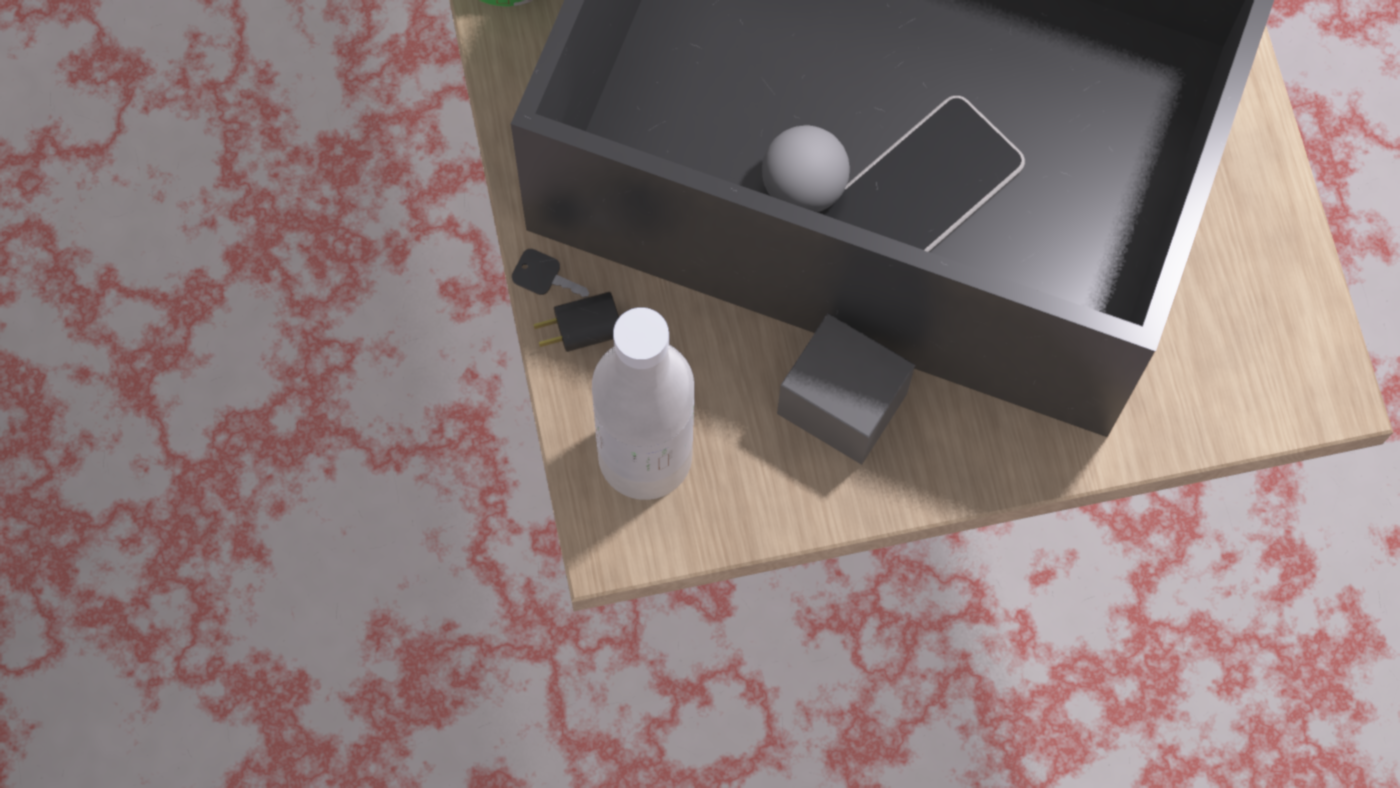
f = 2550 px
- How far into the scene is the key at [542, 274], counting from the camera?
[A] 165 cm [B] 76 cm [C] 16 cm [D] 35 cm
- [A] 165 cm
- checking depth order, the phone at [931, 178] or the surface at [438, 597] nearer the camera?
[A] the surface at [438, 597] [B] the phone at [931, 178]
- [B] the phone at [931, 178]
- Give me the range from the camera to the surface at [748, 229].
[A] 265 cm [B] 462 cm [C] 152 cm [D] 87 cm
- [C] 152 cm
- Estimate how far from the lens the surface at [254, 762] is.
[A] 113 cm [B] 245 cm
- [B] 245 cm
